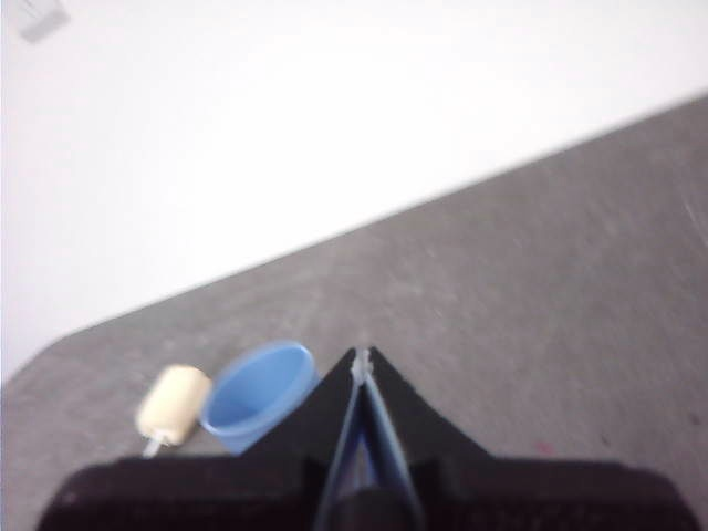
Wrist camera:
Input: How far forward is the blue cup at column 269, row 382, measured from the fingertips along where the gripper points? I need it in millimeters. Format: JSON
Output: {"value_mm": 198}
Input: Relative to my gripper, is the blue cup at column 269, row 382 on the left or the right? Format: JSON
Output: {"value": "left"}
